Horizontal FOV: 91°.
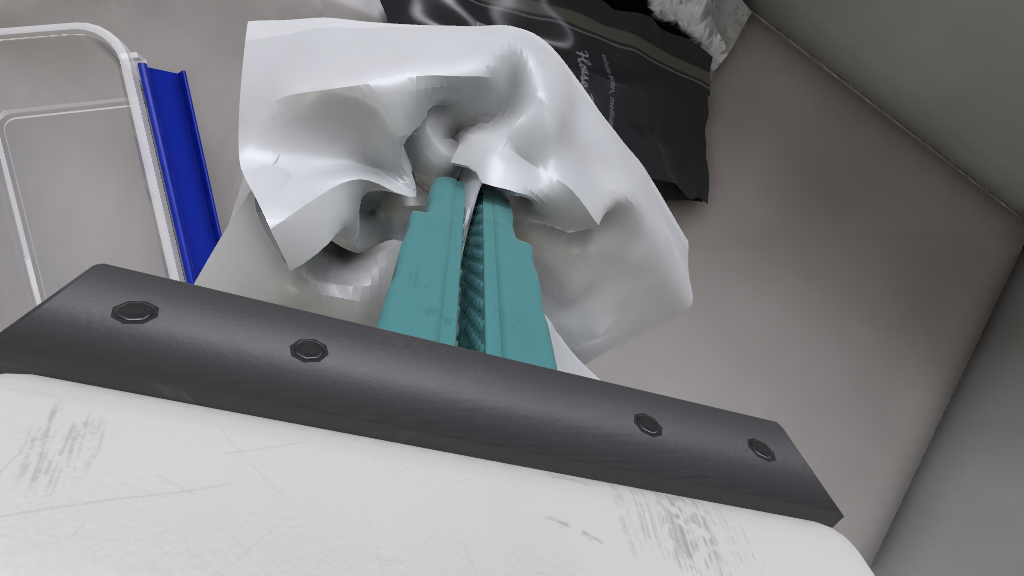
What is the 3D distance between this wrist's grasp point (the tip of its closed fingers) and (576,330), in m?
0.09

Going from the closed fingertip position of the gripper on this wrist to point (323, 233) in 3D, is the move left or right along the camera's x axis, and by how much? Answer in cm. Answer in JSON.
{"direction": "left", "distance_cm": 3.8}

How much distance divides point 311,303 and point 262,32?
0.10m

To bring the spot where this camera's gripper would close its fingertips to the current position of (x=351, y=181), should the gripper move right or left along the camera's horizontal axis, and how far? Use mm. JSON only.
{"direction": "left", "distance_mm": 30}

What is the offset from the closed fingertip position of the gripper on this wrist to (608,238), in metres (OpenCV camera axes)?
(0.058, 0.006, 0.027)

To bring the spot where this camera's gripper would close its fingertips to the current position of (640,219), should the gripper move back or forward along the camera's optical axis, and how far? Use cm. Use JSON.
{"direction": "forward", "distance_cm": 2.3}

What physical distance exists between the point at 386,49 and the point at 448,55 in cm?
1.9

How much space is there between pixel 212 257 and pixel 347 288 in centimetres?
4.4

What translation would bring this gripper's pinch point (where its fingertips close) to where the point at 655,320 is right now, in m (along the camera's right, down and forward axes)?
(0.094, 0.044, 0.084)

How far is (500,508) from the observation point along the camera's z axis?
0.06m

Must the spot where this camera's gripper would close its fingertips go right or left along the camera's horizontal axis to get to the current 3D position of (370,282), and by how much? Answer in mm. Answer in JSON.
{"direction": "left", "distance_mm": 31}

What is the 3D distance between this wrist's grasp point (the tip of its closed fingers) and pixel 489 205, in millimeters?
20

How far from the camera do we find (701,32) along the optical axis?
0.44 metres

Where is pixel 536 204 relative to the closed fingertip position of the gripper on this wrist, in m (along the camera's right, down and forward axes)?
(0.026, -0.002, -0.009)

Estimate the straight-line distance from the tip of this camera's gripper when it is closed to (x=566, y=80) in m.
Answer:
0.06

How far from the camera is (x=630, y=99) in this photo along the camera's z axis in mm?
394

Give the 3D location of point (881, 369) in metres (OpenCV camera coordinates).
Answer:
(0.386, 0.085, 0.524)

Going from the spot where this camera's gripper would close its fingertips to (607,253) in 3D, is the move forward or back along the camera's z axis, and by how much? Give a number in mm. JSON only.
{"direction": "forward", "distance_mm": 32}

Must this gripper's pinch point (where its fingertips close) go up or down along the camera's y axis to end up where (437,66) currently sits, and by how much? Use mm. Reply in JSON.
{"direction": "up", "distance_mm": 41}

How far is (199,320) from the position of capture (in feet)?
0.21
